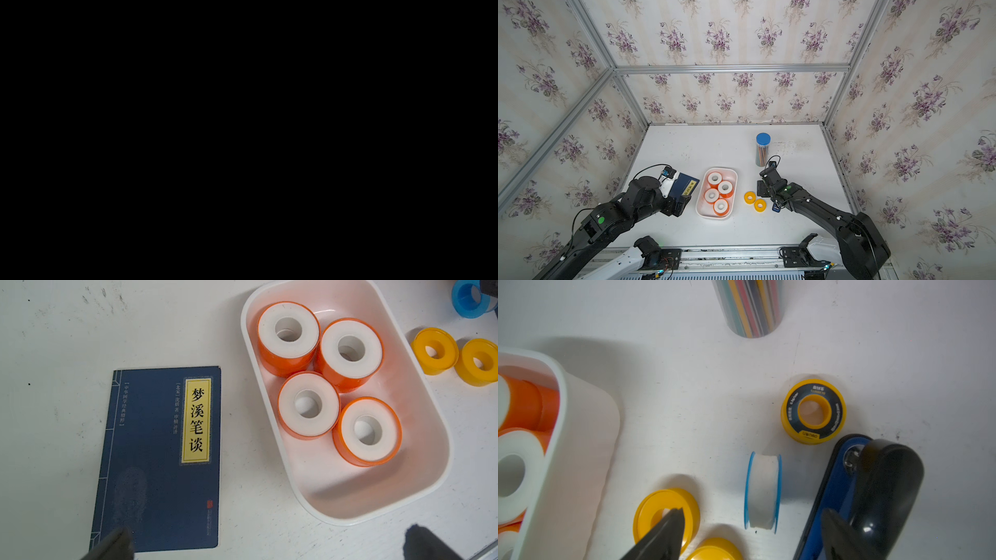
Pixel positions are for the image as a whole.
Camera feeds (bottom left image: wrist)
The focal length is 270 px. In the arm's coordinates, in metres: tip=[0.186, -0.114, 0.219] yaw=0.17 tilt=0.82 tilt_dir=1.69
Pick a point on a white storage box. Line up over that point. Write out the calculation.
White storage box: at (355, 518)
Spot straight below the gripper: (267, 510)
Gap right in the image ≈ 0.074 m
Gap up in the image ≈ -0.004 m
Image right, in the arm's axes = (cos(yaw), sin(yaw)) = (cos(0.17), sin(0.17)) = (0.986, 0.169)
Image up, in the arm's axes = (-sin(yaw), cos(yaw)) = (-0.169, 0.986)
Move = gap right × image right + gap up × image up = 0.074 × (0.986, 0.169) + (-0.004) × (-0.169, 0.986) = (0.074, 0.009) m
New position = tip + move = (0.186, -0.114) + (0.074, 0.009) = (0.260, -0.105) m
Length of the move = √(0.074² + 0.009²) = 0.075 m
Lined up before moving (within 0.02 m)? 0.075 ≥ 0.02, so no
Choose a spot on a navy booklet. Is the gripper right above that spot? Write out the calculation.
Navy booklet: at (157, 462)
Spot straight below the gripper: (267, 510)
Gap right in the image ≈ -0.120 m
Gap up in the image ≈ 0.046 m
Image right, in the arm's axes = (cos(yaw), sin(yaw)) = (cos(0.17), sin(0.17)) = (0.986, 0.169)
Image up, in the arm's axes = (-sin(yaw), cos(yaw)) = (-0.169, 0.986)
Move = gap right × image right + gap up × image up = -0.120 × (0.986, 0.169) + 0.046 × (-0.169, 0.986) = (-0.126, 0.025) m
New position = tip + move = (0.186, -0.114) + (-0.126, 0.025) = (0.060, -0.089) m
Length of the move = √((-0.126)² + 0.025²) = 0.128 m
Lined up (within 0.02 m)? 0.128 ≥ 0.02, so no
